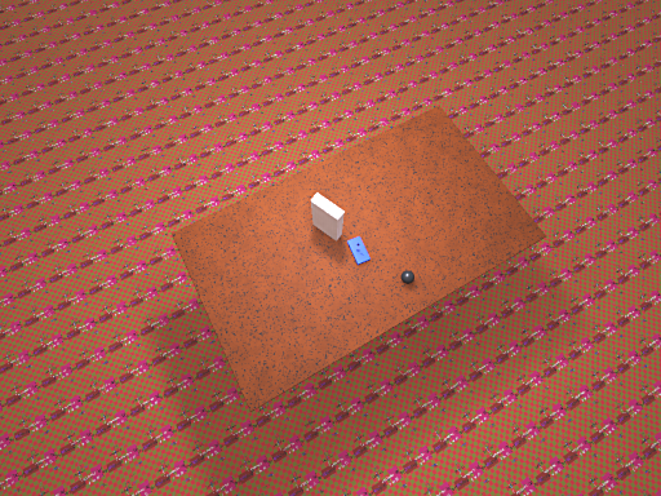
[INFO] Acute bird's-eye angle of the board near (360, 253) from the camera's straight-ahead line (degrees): 24
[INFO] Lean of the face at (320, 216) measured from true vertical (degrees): 1
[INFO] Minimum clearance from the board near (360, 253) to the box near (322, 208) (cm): 3.1
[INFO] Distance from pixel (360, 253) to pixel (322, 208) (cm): 22.2
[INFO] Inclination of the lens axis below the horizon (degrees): 71
